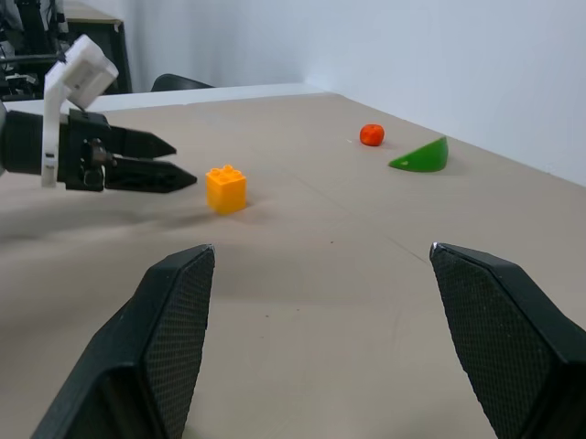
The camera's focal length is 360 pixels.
So how far away from us is point (533,407) in this picture? Use a full sentence.

The camera is separated from point (533,407) by 2.5 inches.

Okay, point (148,312) versus point (437,231): which one's closer to the camera? Use a full sentence.

In the comparison between point (148,312) and point (437,231), the closer to the camera is point (148,312).

Estimate how far from the lens point (534,331) is. Use a full sentence.

Relative to the camera, point (534,331) sits at a depth of 2.4 inches.

distance camera point (146,313)
Use a full sentence.

Looking through the camera, point (146,313) is about 2.5 inches away.

Find the distance between point (177,318) and the camera. Use a full sentence.

The estimated depth of point (177,318) from the camera is 2.8 inches.

does the camera sit more than 5 inches from point (188,268)
(Y/N)

N

